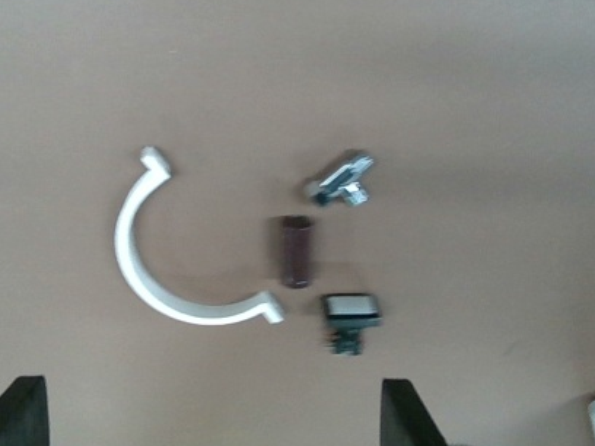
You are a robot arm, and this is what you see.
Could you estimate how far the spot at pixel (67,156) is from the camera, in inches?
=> Looks like 18.8 inches.
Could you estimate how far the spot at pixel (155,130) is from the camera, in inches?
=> Looks like 18.7 inches.
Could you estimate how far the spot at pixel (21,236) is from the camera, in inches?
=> Looks like 19.7 inches.
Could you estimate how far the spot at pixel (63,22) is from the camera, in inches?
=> Looks like 17.1 inches.
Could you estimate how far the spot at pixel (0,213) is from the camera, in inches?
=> Looks like 19.3 inches.
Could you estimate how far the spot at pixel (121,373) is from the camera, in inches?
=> Looks like 22.4 inches.
